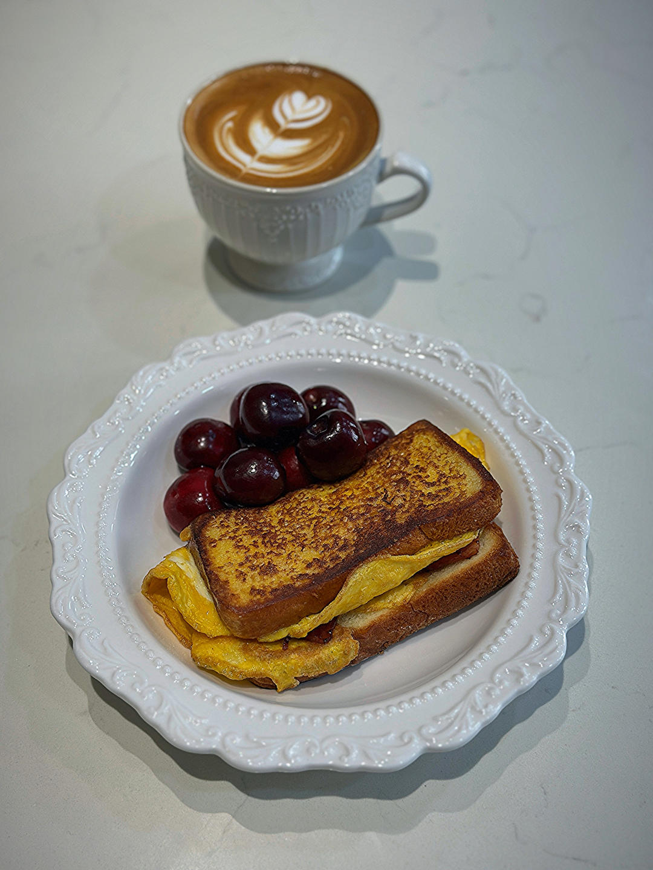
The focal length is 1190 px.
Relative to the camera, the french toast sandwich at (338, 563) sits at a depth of 486 millimeters.
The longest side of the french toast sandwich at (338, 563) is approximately 147 millimeters.
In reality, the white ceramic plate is 222 millimeters wide.
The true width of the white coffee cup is 116 millimeters.
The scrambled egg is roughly 70 millimeters across.
